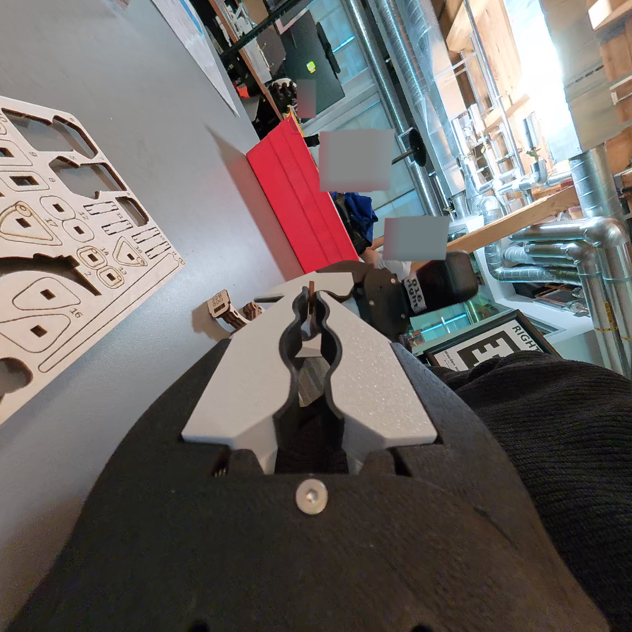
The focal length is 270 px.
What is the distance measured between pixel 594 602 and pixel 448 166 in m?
5.626

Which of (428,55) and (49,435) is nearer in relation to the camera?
(49,435)

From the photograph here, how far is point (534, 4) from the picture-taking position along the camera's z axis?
72.54 inches

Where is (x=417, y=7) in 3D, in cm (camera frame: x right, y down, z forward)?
(135.8, -413.1, 354.6)

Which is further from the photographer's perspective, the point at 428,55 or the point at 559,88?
the point at 428,55

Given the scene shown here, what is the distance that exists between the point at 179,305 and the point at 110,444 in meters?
0.082

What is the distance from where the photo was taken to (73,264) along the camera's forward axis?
0.335 feet

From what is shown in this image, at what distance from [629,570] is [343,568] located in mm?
224

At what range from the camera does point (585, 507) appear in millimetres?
173

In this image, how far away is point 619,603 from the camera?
14.0cm

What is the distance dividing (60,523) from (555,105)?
317.0 centimetres

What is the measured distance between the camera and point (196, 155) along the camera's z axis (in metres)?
0.277

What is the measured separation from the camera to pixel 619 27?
211.3 centimetres

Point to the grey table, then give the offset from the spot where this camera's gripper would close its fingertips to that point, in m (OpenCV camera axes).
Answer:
(164, 130), offset (-0.134, -0.149, 0.081)

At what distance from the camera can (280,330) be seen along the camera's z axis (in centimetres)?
10.0

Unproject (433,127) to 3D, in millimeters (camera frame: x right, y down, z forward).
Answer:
(1958, -3141, 4411)

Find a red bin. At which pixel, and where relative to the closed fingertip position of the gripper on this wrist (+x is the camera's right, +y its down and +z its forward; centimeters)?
[297, 201], offset (-3.2, -18.8, 31.8)

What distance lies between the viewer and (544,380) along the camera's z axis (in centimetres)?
27.7

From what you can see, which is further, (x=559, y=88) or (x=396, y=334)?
(x=559, y=88)

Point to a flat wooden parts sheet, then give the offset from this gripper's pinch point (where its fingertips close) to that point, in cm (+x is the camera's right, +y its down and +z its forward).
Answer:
(68, 246), offset (-9.6, -1.3, -4.9)
